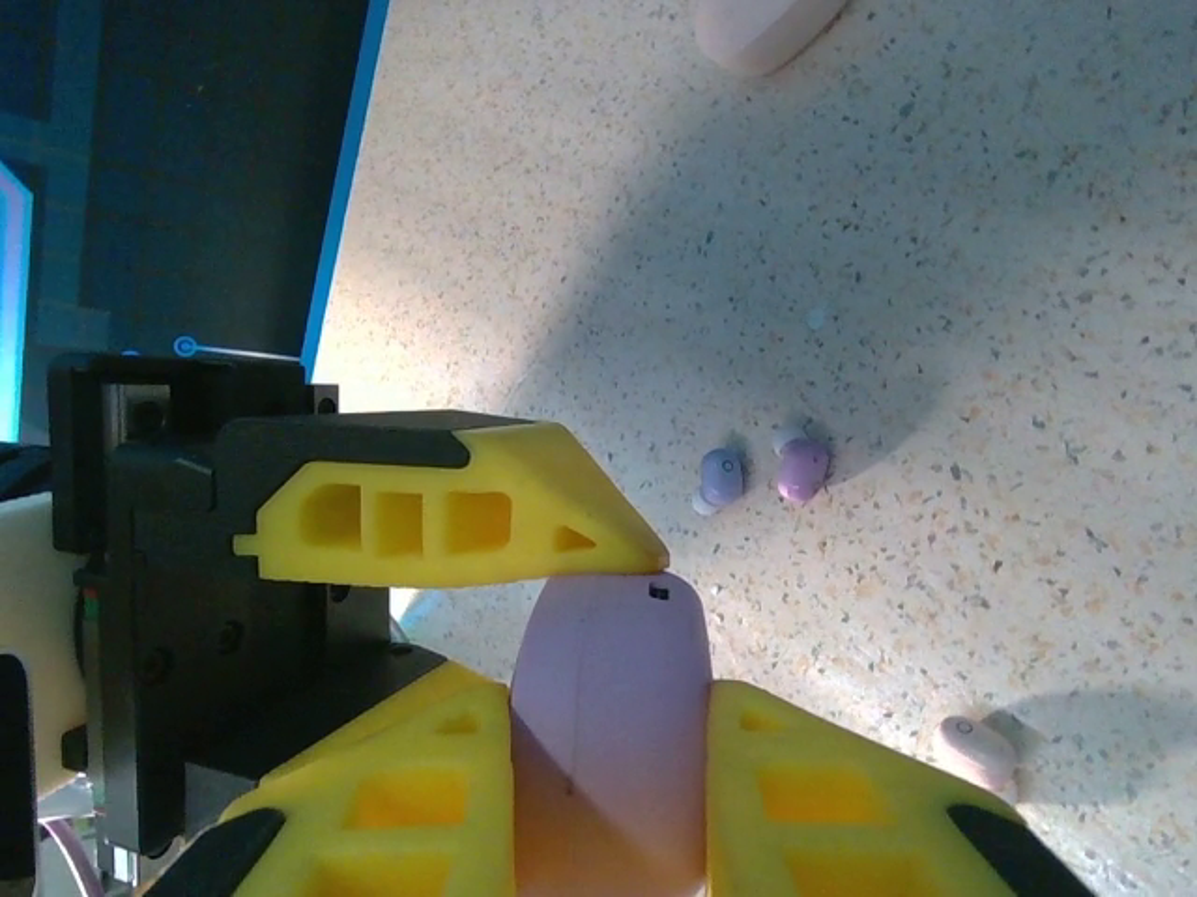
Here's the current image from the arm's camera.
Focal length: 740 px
1. Let me know the depth of the pink case at (612, 668). Report lengths in inches. No need to be exact.
3 in.
2. How long is the small purple earbud at (805, 456) in reality, in inches? No need to be exact.
1 in.
3. Before the grasp: does the small purple earbud at (805, 456) fit within a 1.1 in grip aperture?
Yes.
4. If you stretched a string from the pink case at (612, 668) straight to the small purple earbud at (805, 456), how long would it be, in inches? No need to be exact.
7 in.
